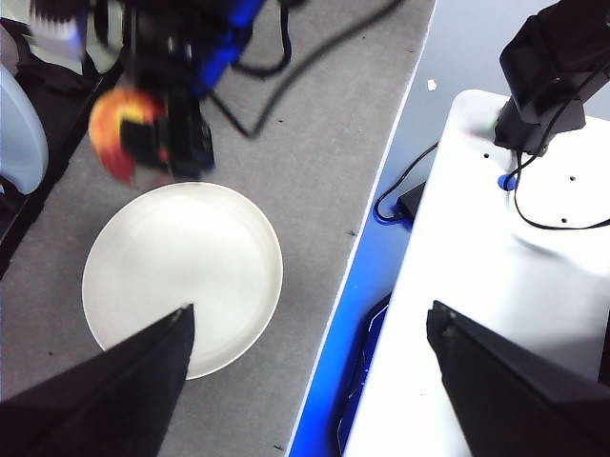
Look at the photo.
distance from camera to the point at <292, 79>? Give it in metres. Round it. 0.53
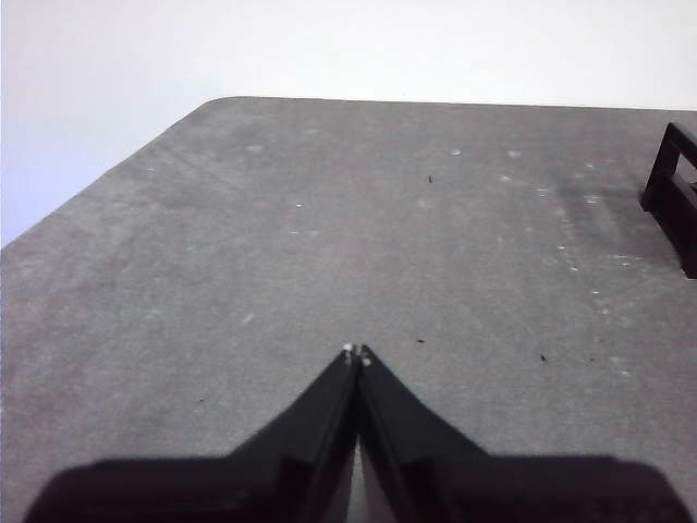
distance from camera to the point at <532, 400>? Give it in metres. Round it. 0.28
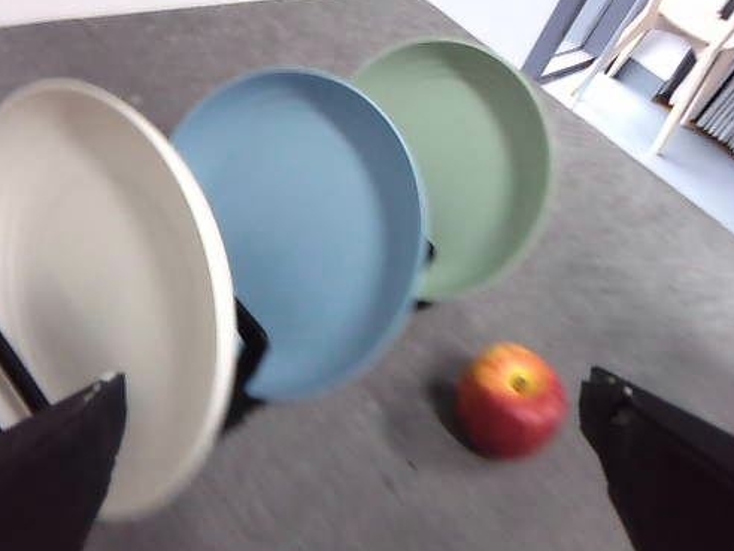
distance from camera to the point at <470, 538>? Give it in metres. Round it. 0.44
